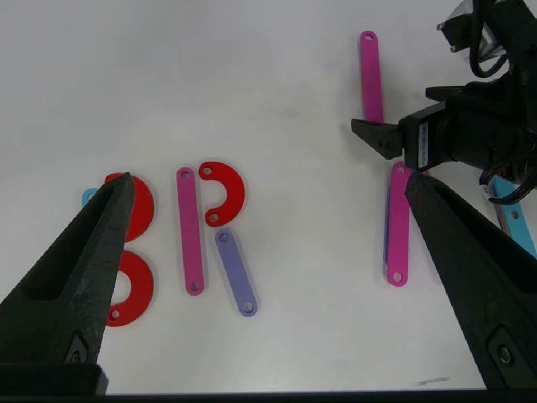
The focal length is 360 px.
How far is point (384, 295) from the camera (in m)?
0.356
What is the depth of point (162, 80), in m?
0.414
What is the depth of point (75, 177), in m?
0.376
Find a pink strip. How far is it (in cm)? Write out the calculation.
Position in the image: (185, 175)
Edges: (185, 167), (195, 295)
Apparent size = sqrt((195 - 185)^2 + (295 - 167)^2) = 128 px
Actual size ≈ 13.0 cm
Distance from the camera = focal length * actual size / apparent size = 360 * 13.0 / 128 = 36.6 cm
